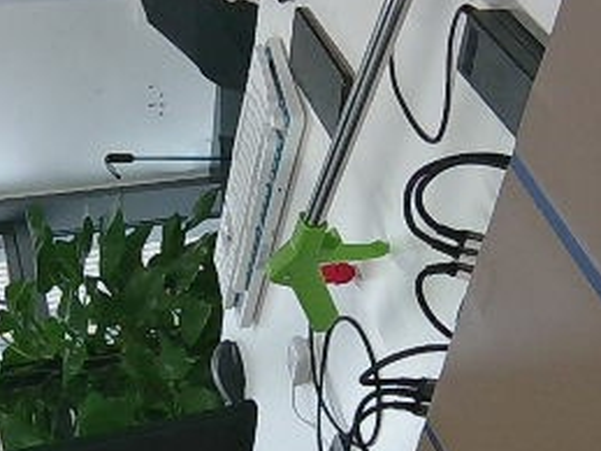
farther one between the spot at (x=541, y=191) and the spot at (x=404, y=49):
spot at (x=404, y=49)
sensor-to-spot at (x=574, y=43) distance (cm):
54
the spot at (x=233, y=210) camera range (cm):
144
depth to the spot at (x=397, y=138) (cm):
95
